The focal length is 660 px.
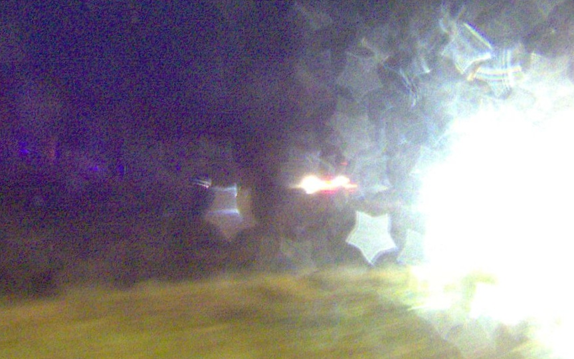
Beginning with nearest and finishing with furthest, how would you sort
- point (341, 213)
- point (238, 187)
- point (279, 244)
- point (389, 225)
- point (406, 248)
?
1. point (406, 248)
2. point (389, 225)
3. point (279, 244)
4. point (341, 213)
5. point (238, 187)

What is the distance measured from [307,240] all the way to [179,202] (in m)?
45.2

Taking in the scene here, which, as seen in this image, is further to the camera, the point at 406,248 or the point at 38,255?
the point at 38,255

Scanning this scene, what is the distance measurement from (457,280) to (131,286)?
82.3ft

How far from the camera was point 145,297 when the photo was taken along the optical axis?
29092mm

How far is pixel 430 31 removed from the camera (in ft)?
7.57

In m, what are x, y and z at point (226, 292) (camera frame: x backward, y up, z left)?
(-25.90, -4.25, 2.34)

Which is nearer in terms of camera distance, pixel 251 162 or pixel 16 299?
pixel 16 299

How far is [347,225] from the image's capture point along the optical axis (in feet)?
102

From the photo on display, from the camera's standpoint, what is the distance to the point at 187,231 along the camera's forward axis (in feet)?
120

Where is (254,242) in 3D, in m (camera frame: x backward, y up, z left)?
(-32.85, -3.03, 1.57)

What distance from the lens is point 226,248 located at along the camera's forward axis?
32674 mm

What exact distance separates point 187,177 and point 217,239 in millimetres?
43076

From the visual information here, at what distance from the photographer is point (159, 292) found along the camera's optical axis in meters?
27.9

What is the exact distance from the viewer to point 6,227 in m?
62.5

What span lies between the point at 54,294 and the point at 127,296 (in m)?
4.93

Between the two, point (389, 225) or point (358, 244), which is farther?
point (389, 225)

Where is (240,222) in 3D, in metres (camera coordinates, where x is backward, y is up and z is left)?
(-37.45, -2.35, 2.61)

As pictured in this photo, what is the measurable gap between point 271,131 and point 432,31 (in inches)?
2269

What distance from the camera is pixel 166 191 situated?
74.6 metres

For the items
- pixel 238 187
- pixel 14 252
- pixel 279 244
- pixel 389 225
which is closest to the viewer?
pixel 389 225

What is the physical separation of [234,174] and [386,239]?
1269 inches

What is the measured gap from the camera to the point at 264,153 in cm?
5893
